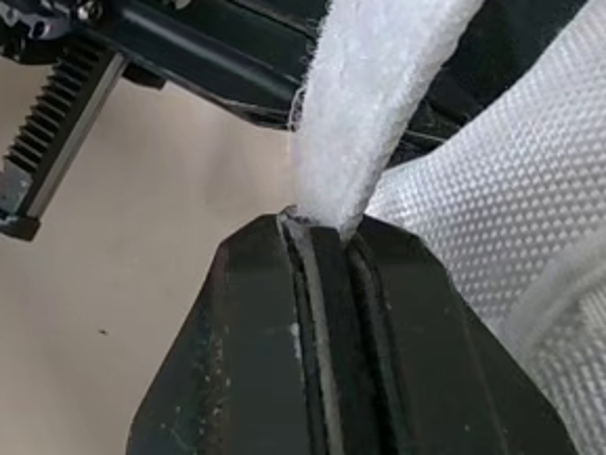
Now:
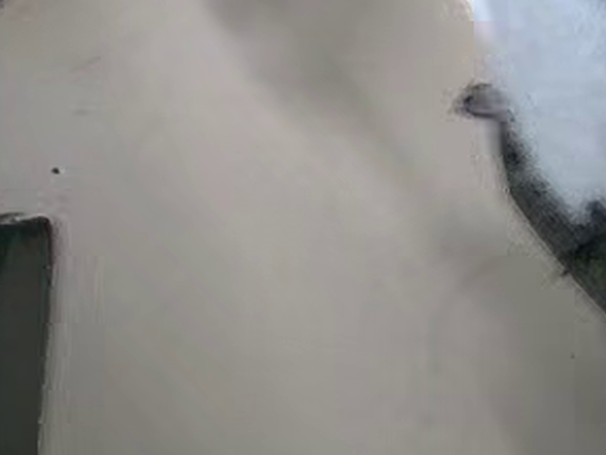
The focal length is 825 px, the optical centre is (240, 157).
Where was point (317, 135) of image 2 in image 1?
hidden
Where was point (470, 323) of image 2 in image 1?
hidden
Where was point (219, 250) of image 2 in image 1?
hidden
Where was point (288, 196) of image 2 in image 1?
hidden
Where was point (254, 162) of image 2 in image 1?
hidden
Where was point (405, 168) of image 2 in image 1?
hidden
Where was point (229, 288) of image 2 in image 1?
hidden
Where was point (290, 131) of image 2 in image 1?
hidden
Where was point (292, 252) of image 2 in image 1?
hidden
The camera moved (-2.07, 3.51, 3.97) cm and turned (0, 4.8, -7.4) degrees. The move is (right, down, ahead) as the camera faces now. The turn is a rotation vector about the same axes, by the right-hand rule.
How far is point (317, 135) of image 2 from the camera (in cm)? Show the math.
In image 1: hidden, so can't triangulate
Depth ≈ 13.4 cm
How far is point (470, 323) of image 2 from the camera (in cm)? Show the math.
In image 1: hidden, so can't triangulate
Depth ≈ 11.3 cm
